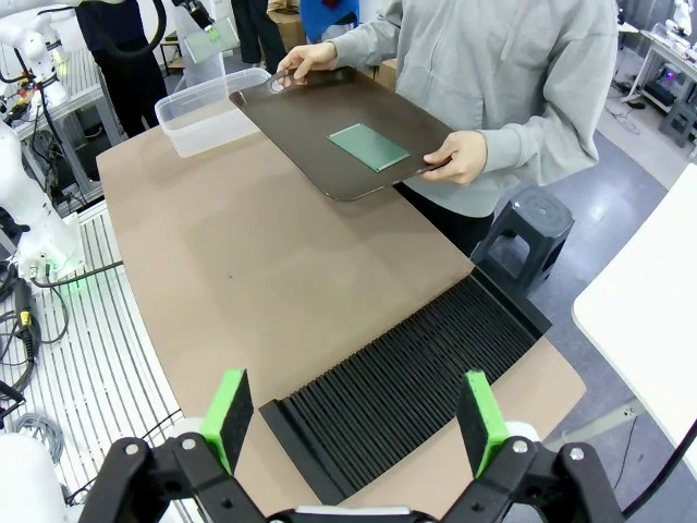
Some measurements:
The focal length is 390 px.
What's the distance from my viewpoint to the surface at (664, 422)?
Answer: It's roughly 0.532 metres from the lens.
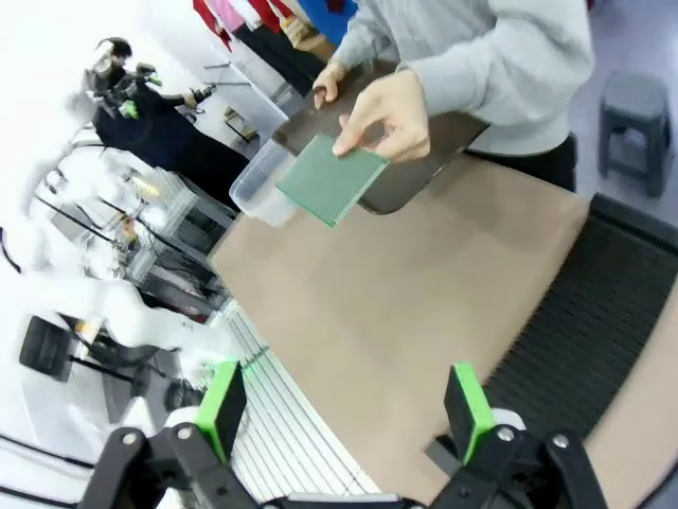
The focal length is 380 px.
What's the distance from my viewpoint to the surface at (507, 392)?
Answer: It's roughly 0.484 metres from the lens.
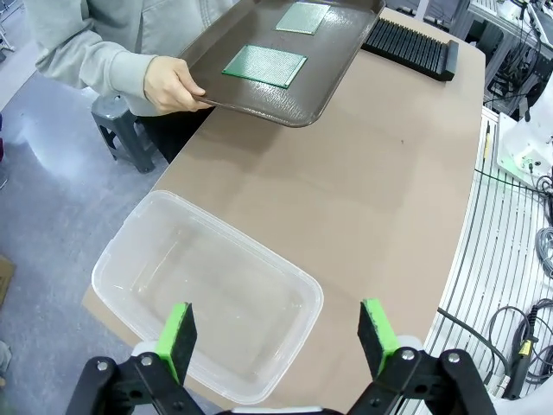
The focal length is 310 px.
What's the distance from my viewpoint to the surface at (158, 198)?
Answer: It's roughly 0.479 metres from the lens.
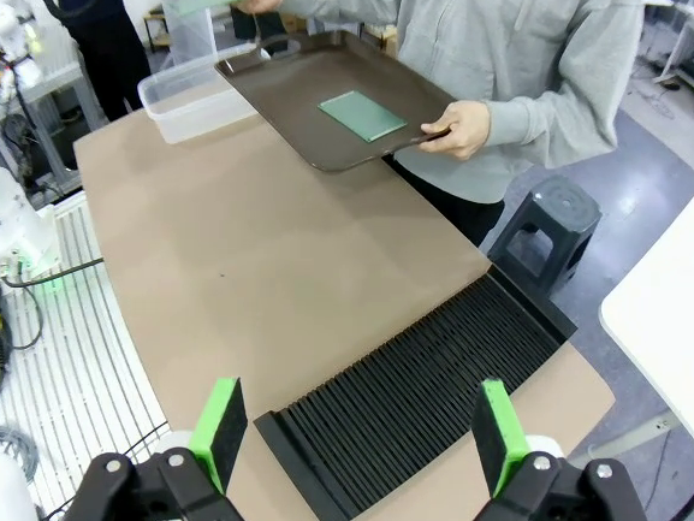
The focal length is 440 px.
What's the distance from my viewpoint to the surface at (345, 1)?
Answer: It's roughly 0.749 metres from the lens.
